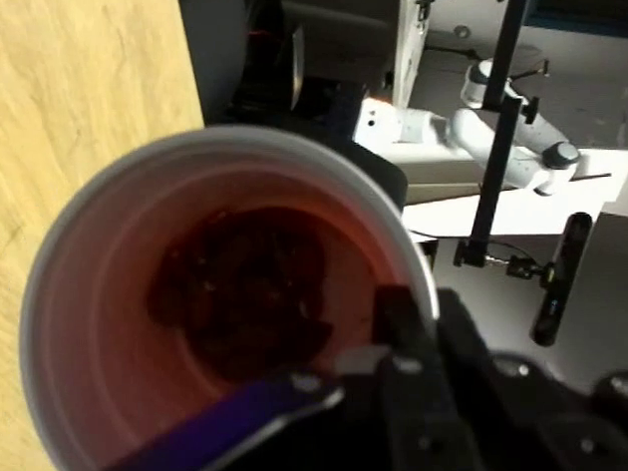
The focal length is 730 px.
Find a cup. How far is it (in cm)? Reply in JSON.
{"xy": [86, 347], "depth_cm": 19.2}
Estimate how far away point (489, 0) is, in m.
3.529
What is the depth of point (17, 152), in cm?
31.6
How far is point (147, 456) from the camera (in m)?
0.101
